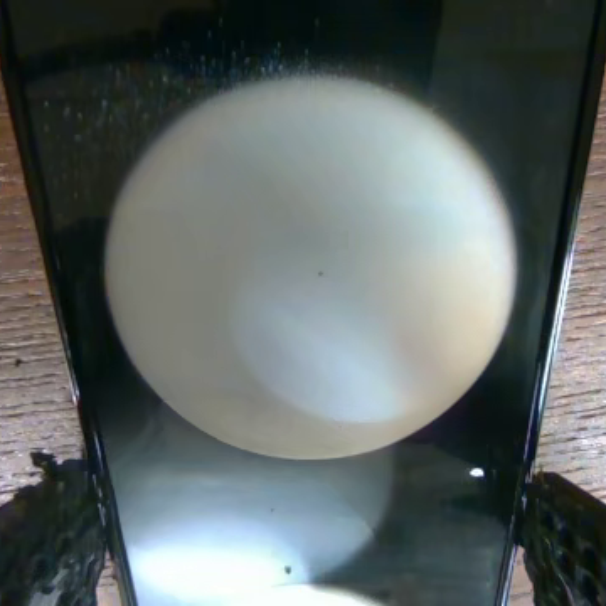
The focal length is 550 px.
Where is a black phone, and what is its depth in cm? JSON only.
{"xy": [382, 524], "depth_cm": 9.8}
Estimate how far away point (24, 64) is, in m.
0.070
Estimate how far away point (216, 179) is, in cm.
7.4
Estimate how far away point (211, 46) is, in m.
0.069
